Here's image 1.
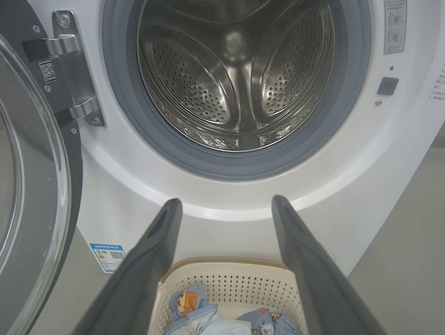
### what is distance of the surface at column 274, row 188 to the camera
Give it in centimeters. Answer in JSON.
{"result_cm": 39.1}

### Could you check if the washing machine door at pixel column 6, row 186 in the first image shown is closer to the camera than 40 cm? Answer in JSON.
{"result": true}

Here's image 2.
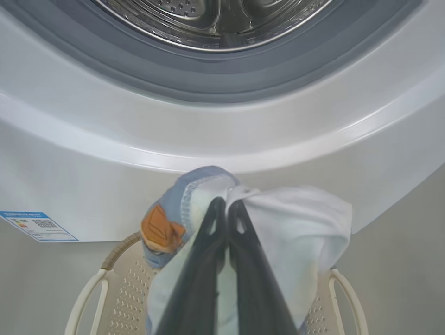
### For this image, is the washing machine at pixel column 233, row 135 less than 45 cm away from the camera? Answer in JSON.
{"result": true}

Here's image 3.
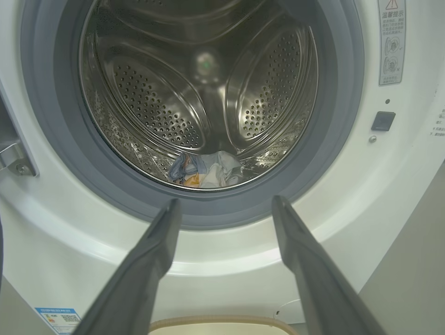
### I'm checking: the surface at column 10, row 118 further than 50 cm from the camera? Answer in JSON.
{"result": false}

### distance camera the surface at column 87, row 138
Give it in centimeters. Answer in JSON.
{"result_cm": 26.6}

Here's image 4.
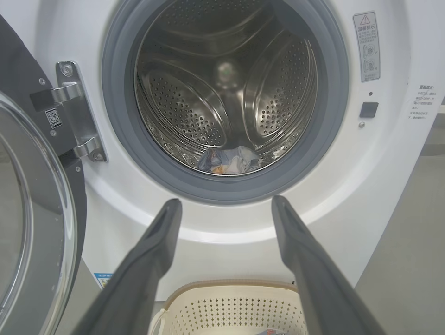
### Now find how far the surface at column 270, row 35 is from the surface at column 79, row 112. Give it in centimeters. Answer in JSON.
{"result_cm": 44.4}

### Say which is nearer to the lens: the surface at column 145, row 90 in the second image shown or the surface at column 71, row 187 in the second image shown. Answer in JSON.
{"result": "surface at column 145, row 90 in the second image shown"}

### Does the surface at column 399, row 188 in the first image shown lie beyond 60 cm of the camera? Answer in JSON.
{"result": false}

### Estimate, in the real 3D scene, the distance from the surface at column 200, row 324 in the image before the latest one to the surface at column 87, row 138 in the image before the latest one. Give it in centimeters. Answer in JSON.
{"result_cm": 32.5}

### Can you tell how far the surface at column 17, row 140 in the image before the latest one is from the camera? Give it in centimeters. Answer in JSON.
{"result_cm": 22.8}

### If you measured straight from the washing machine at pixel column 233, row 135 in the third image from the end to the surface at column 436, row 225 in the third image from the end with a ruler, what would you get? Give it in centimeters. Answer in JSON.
{"result_cm": 52.3}

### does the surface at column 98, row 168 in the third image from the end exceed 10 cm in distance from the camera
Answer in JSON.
{"result": true}

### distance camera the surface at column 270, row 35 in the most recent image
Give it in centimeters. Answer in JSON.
{"result_cm": 52.5}

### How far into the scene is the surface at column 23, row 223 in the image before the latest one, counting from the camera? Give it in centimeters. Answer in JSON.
{"result_cm": 26.9}

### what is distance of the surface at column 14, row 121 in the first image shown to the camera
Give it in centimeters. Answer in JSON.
{"result_cm": 19.0}

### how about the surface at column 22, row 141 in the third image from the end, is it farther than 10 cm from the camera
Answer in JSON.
{"result": true}

